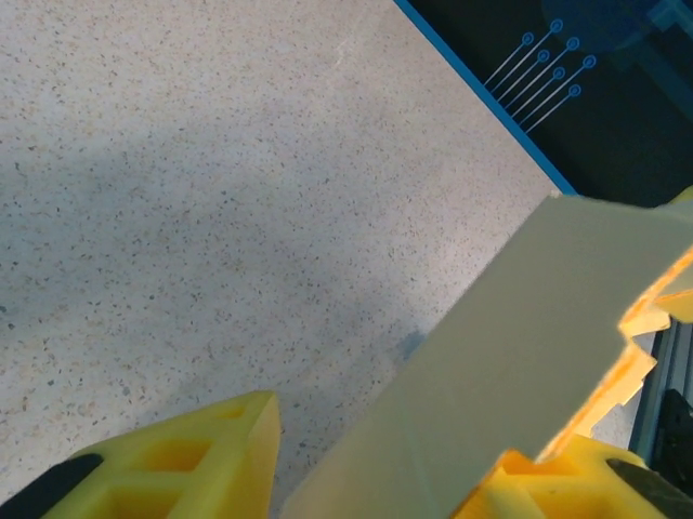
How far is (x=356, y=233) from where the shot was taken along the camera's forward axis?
0.406m

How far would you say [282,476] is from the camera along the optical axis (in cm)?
27.2

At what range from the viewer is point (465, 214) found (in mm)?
506

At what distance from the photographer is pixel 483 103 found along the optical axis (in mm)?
690

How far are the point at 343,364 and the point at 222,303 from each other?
0.344ft

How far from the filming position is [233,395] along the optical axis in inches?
11.07

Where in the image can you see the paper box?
(520, 346)

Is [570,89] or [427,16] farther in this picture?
[427,16]

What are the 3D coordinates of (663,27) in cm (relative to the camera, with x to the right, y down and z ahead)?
(42.3, -30.9, 55.8)

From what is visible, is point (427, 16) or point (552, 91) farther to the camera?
point (427, 16)

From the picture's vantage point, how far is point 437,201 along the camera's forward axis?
493 millimetres

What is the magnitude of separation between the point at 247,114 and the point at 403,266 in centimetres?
21.3

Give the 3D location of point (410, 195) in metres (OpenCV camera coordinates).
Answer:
(0.072, -0.072, 0.474)

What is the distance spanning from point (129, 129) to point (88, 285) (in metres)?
0.141

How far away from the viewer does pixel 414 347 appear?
0.375 metres

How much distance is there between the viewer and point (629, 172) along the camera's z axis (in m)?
0.650

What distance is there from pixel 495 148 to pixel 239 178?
41.6cm

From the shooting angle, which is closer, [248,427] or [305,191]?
[248,427]
